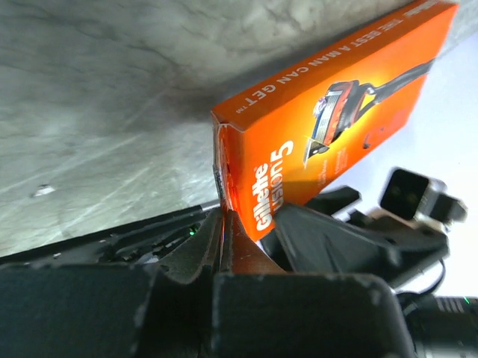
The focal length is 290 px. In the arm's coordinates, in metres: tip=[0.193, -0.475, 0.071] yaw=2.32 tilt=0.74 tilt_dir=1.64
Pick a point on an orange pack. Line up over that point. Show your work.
Orange pack: pixel (294, 130)
Going straight down, the gripper lands at: (169, 132)
Offset right in the image ~ 0.052 m
Offset up in the image ~ 0.012 m
Image right, in the arm's axes = (cos(yaw), sin(yaw)) = (cos(2.32), sin(2.32)) = (-0.681, 0.732)
Image up, in the arm's axes = (-sin(yaw), cos(yaw)) = (-0.732, -0.681)
Move = offset right * image right + offset up * image up = 0.052 * (-0.681, 0.732) + 0.012 * (-0.732, -0.681) = (-0.044, 0.030) m
Goal = tip + move = (0.193, -0.475) + (-0.044, 0.030) = (0.149, -0.445) m
Distance to move = sqrt((-0.044)**2 + 0.030**2) = 0.053 m
Lined up before the move (within 0.02 m)? 0.053 >= 0.02, so no
